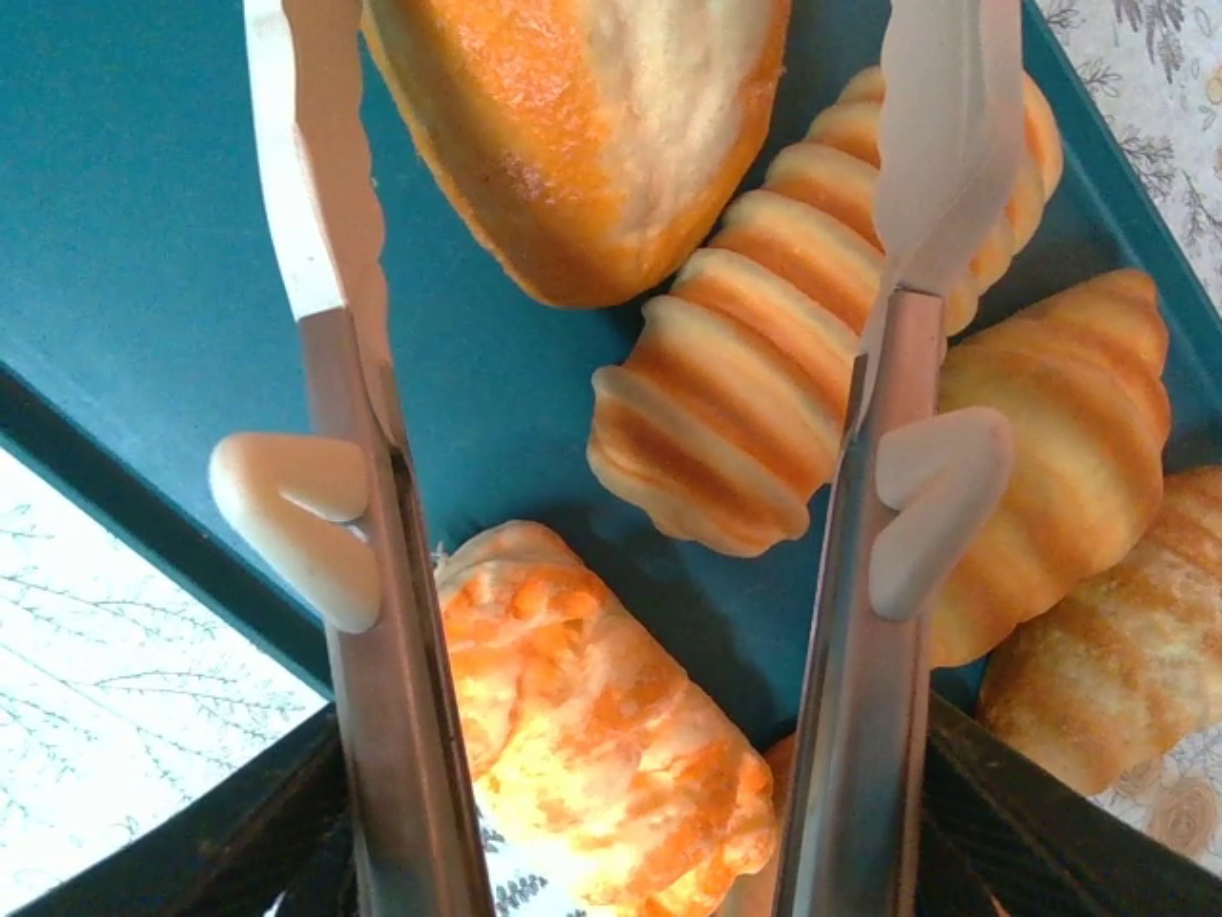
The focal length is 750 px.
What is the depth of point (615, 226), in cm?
15.7
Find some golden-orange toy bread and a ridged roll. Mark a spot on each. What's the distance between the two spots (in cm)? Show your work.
Golden-orange toy bread: pixel (608, 765), depth ≈ 16.2 cm
Ridged roll: pixel (1072, 367), depth ≈ 19.4 cm
Offset across the image ≈ 15.2 cm
Depth offset = 19.4 - 16.2 = 3.2 cm
Straight-line distance = √(offset across the image² + depth offset²) = √(15.2² + 3.2²) = 15.5 cm
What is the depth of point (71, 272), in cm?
16.1
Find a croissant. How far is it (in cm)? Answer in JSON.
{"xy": [718, 421], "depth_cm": 16.9}
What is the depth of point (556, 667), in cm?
16.0
